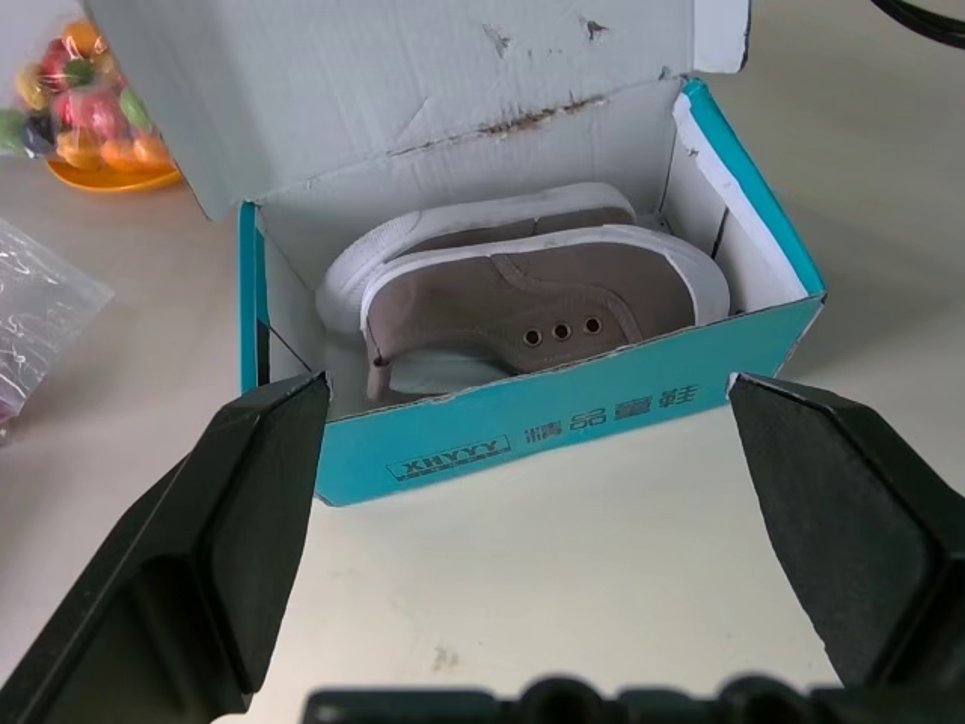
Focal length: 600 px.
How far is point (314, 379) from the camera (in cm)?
9.8
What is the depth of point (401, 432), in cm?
21.4
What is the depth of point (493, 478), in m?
0.25
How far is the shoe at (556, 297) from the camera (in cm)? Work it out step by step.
Actual size ≈ 14.8 cm
Edge pixels: (363, 331), (718, 270)
Size in the image = sqrt((718 - 363)^2 + (331 - 270)^2) = 360 px
Distance from the camera = focal length * actual size / size in the image = 600 * 14.8 / 360 = 24.7 cm
